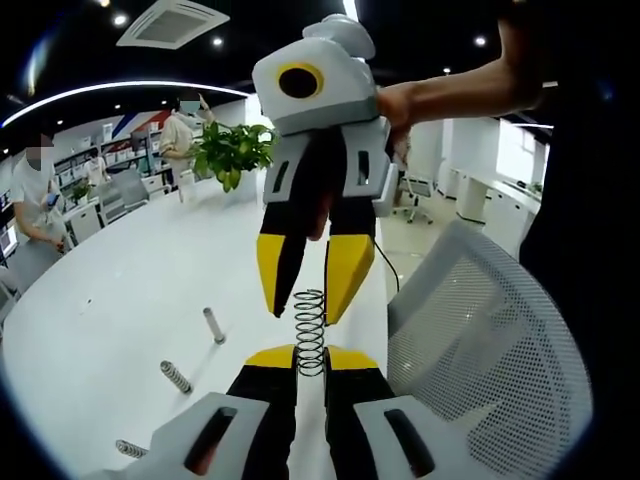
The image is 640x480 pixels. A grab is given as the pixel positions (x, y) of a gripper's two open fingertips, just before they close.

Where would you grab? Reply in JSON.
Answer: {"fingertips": [[162, 379], [195, 378]]}

